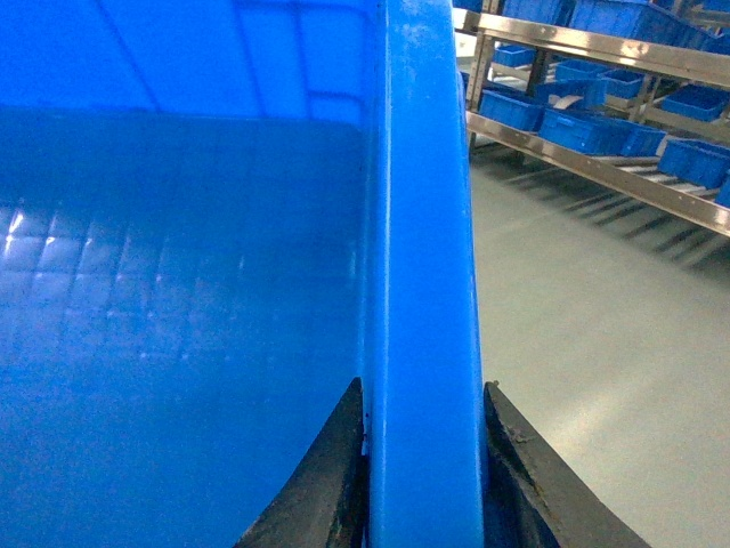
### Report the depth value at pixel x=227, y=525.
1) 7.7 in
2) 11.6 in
1) 7.7 in

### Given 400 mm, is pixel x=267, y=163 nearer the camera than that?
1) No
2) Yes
2) Yes

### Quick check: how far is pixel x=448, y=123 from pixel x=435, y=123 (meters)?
0.003 m

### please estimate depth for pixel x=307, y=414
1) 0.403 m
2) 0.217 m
2) 0.217 m

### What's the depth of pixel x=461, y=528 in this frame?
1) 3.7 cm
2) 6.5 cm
2) 6.5 cm

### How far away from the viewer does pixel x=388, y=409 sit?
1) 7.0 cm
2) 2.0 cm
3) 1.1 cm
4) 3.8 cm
1) 7.0 cm

